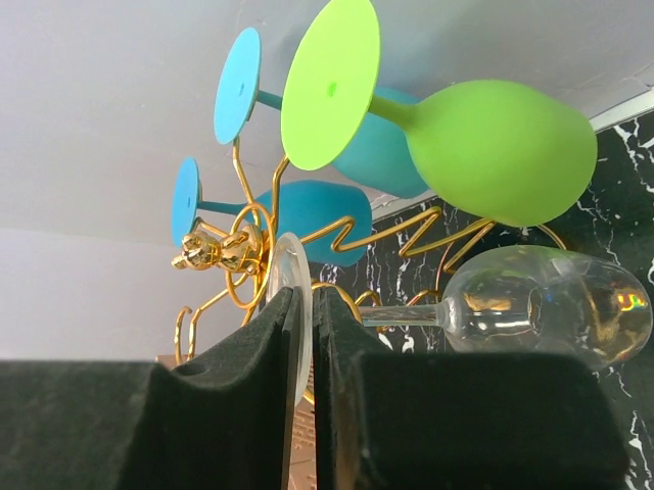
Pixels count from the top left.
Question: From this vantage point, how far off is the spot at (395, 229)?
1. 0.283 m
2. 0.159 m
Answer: 1

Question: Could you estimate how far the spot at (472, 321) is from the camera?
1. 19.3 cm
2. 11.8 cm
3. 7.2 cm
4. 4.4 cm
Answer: 1

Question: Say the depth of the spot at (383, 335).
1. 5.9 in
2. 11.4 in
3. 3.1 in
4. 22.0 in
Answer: 4

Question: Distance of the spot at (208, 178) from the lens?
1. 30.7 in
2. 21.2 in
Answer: 2

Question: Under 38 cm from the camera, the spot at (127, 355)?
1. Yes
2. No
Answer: 2

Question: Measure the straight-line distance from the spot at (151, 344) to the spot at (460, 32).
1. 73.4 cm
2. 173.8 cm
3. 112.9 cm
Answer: 1

